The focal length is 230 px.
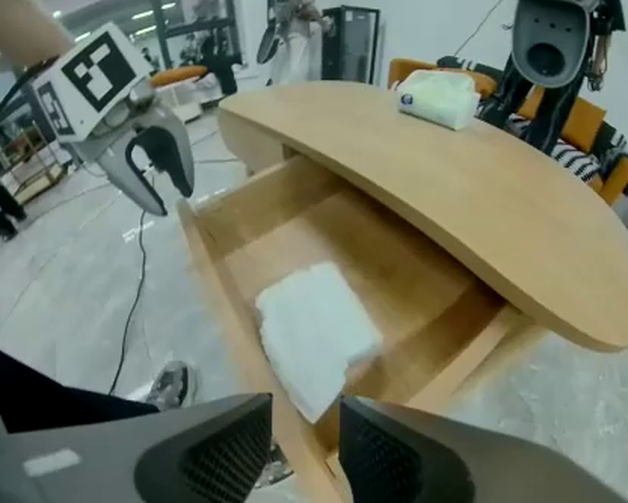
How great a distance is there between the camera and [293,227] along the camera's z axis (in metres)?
0.33

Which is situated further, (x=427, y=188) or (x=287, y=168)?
(x=287, y=168)

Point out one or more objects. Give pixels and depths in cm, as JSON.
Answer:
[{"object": "small white pack", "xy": [438, 100], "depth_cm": 34.7}]

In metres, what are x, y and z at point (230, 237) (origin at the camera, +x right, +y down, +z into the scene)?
(-0.119, -0.021, 0.315)

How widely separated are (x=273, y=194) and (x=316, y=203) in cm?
7.1

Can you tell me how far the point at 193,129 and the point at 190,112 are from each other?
0.42m

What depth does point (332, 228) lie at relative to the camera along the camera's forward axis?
322 mm

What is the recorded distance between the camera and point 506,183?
228mm

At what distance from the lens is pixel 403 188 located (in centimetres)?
20.5

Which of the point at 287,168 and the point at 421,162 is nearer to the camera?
the point at 421,162

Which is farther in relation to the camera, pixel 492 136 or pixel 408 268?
pixel 492 136

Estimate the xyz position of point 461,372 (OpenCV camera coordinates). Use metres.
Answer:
(0.107, 0.083, 0.134)

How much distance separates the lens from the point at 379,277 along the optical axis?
0.861ft

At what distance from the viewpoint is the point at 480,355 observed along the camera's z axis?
0.454 feet

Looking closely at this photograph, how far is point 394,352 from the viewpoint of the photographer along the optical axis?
204 millimetres

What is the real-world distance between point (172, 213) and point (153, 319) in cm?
54.8

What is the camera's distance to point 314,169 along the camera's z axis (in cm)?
34.5

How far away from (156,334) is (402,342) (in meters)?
0.65
